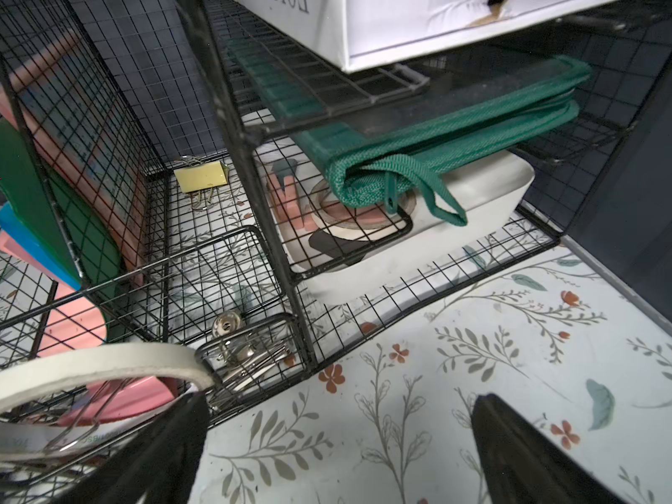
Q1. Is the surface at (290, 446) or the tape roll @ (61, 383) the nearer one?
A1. The tape roll @ (61, 383) is the nearer one.

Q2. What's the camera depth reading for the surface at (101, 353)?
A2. 11.0 cm.

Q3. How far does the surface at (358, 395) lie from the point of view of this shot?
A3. I'd say 17.7 cm.

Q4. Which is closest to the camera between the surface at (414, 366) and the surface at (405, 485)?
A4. The surface at (405, 485) is closest.

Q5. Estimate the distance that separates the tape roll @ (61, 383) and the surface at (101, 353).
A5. That's roughly 1.3 cm.

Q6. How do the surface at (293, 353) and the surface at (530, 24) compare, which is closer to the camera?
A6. That would be the surface at (530, 24).

